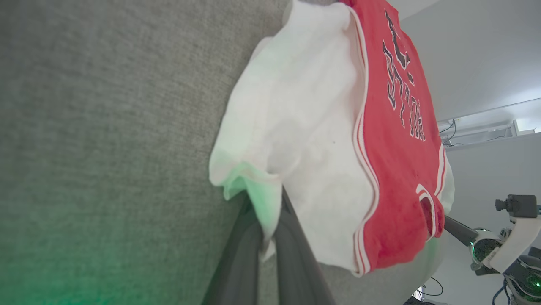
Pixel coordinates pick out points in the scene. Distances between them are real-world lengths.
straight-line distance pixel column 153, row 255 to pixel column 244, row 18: 0.098 m.
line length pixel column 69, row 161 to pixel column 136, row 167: 0.016 m.
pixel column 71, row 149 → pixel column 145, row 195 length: 0.023 m.
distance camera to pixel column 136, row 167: 0.062 m.
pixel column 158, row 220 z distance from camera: 0.066 m.
